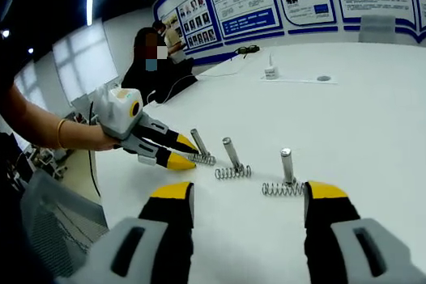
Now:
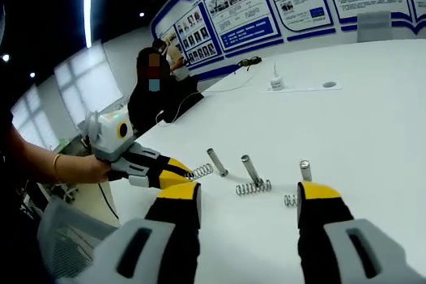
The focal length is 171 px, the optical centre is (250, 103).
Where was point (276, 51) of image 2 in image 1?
[276, 42]
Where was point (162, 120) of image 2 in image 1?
[153, 101]
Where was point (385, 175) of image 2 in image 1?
[371, 175]
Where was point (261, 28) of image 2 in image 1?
[263, 19]
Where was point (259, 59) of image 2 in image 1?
[257, 48]
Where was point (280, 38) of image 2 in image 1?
[281, 30]
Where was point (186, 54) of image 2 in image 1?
[186, 38]
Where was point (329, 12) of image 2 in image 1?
[333, 10]
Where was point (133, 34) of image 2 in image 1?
[134, 14]
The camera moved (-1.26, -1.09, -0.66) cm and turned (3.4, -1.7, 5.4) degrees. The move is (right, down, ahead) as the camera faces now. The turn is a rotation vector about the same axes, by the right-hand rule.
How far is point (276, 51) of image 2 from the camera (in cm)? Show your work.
Same point in image 1: (276, 42)
Lens distortion: small
Corrected for the turn = (276, 42) rotated by (-3.4, 1.7, -5.4) degrees = (275, 51)
Shift in x = 275 - 276 = -1 px, too small to triangulate
Depth: about 244.0 cm
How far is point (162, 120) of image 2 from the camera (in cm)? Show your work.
Same point in image 1: (153, 101)
Lens distortion: too large to triangulate
Depth: about 73.9 cm
